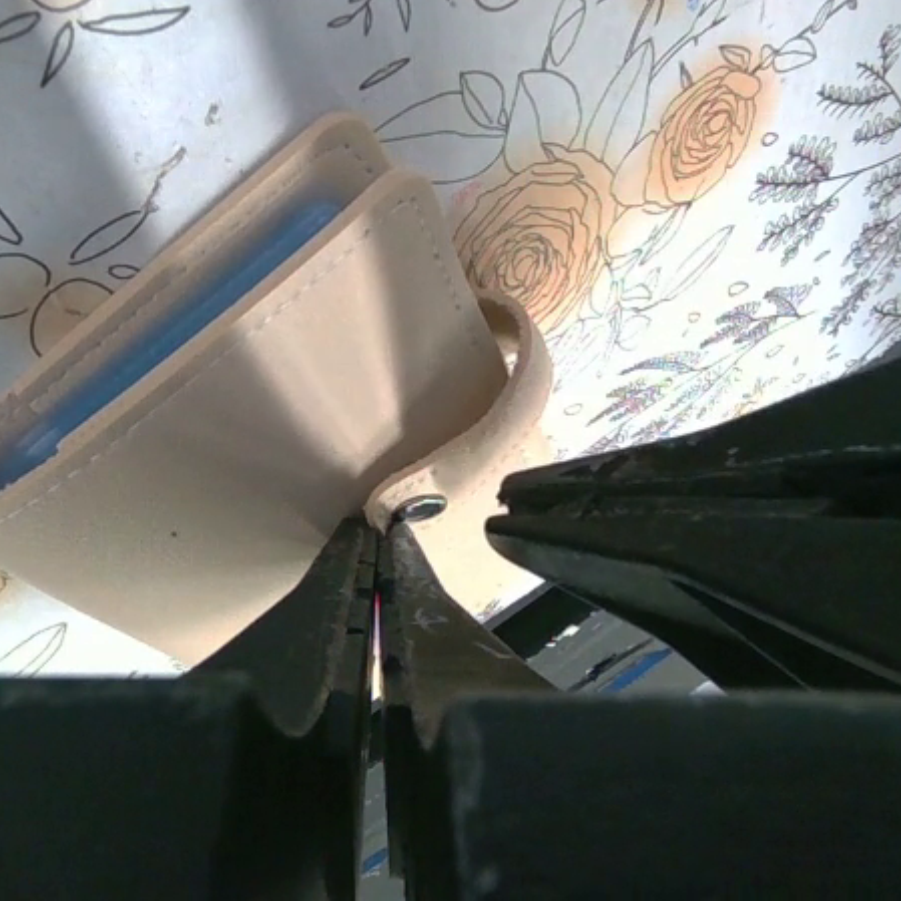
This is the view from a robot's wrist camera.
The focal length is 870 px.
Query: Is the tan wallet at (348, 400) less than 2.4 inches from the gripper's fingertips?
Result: yep
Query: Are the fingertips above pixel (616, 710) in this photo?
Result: yep
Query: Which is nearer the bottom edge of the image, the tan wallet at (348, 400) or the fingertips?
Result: the fingertips
